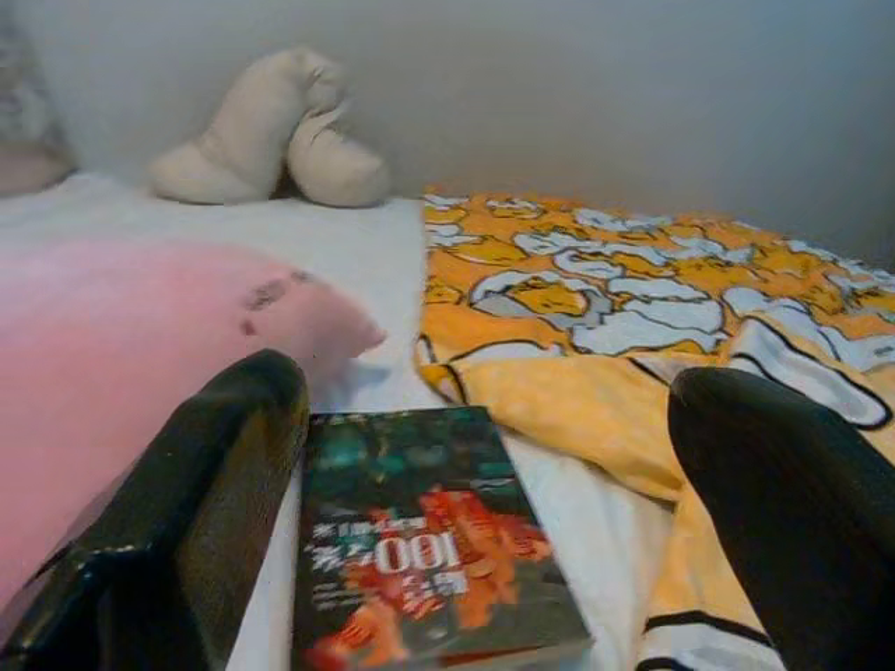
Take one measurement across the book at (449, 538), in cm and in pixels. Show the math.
Physical size ≈ 13.9 cm
Edges: (299, 543), (544, 535)
Apparent size = √((544 − 299)² + (543 − 535)²) = 245 px
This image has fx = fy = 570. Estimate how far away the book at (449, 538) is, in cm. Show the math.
Depth = focal length × physical size / apparent size = 570 × 13.9 / 245 = 32.3 cm
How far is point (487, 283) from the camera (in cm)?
77.1
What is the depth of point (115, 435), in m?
0.24
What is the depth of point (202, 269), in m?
0.37
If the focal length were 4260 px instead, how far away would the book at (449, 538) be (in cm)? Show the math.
Depth = focal length × physical size / apparent size = 4260 × 13.9 / 245 = 241.7 cm
